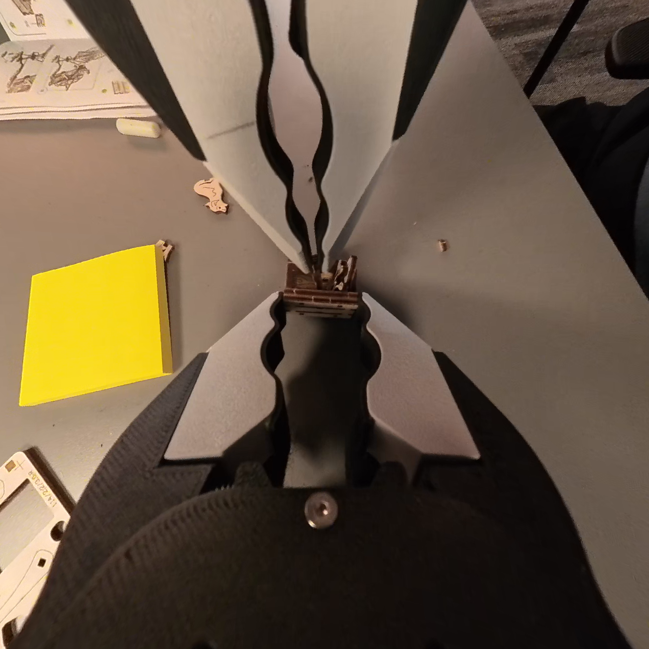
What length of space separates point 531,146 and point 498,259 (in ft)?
0.286

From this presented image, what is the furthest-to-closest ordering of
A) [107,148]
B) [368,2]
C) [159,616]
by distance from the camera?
[107,148] → [368,2] → [159,616]

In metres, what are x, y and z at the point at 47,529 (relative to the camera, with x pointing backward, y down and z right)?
(-0.128, 0.097, -0.131)

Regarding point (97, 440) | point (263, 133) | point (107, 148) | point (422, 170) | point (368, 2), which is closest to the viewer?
point (368, 2)

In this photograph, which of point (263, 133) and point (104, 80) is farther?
point (104, 80)

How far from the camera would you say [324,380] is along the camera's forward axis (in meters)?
0.143

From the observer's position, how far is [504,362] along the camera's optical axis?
0.141m

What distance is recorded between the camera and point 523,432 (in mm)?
131

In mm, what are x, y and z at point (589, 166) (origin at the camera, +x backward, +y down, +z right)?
(-268, -156, 261)

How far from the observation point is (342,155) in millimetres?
85

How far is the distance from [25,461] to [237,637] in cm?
17.2

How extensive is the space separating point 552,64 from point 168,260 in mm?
1730

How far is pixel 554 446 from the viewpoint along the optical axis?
0.422 ft

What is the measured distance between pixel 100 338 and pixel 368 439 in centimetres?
15.6

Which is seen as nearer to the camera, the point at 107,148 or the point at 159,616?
the point at 159,616

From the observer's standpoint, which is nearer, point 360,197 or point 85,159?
point 360,197

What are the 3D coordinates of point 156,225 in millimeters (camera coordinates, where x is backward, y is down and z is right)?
(-176, -64, -109)

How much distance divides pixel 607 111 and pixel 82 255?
500 mm

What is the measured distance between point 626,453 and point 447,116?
0.219 meters

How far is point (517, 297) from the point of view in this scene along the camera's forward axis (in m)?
0.150

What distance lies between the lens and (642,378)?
13.4 centimetres

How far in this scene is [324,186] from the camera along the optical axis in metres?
0.091

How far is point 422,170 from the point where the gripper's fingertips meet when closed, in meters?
0.108

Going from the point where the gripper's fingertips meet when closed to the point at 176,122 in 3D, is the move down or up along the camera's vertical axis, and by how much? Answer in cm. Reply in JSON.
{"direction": "up", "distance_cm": 4.0}

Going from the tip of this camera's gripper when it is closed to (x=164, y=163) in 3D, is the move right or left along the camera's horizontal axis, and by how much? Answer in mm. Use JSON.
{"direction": "left", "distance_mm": 112}

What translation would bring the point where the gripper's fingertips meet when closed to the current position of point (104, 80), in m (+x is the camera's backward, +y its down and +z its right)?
(-0.050, -0.166, -0.164)

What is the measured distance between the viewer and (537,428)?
0.430 feet
